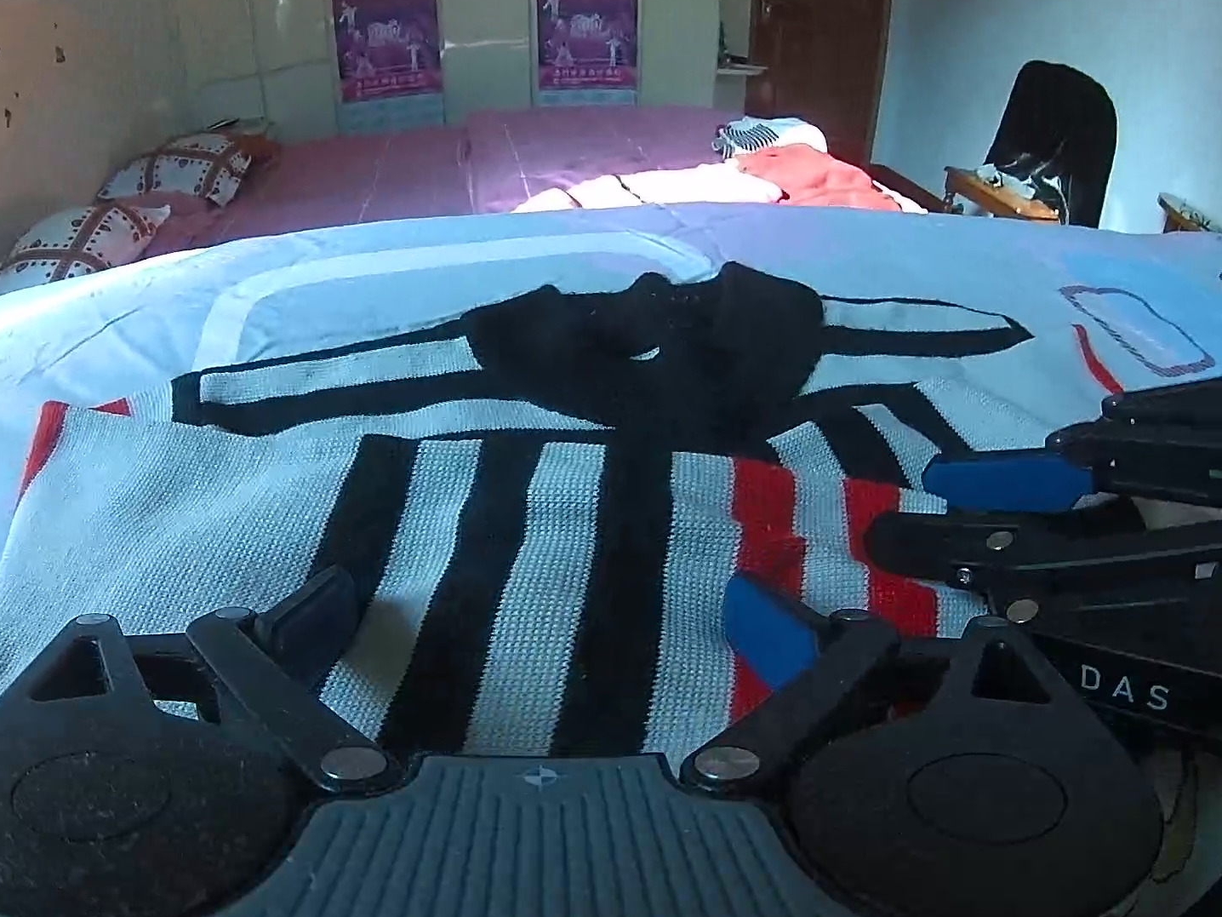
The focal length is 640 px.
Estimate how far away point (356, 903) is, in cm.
4.3
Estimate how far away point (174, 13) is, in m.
1.68
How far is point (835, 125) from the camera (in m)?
2.87
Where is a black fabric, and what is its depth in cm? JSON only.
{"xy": [614, 662], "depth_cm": 13.3}
